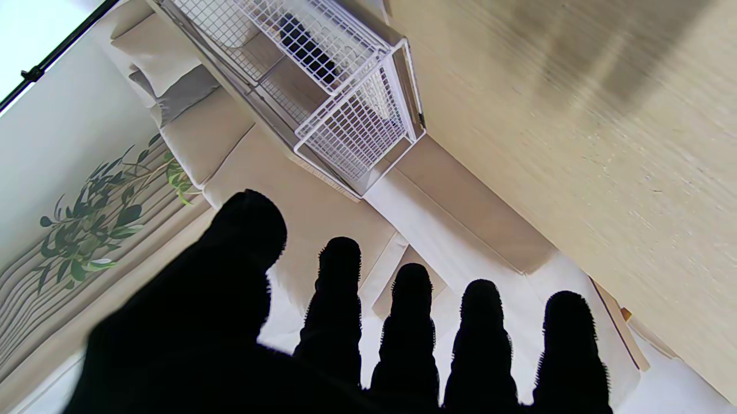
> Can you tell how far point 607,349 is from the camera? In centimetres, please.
Depth: 45.6 centimetres.
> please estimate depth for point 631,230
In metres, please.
It's 0.261 metres away.
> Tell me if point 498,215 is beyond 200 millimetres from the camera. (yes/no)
Yes
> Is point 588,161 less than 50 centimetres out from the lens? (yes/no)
Yes
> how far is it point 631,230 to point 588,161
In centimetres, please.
About 7.7 centimetres apart.
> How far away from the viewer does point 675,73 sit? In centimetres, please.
Its depth is about 14.4 centimetres.
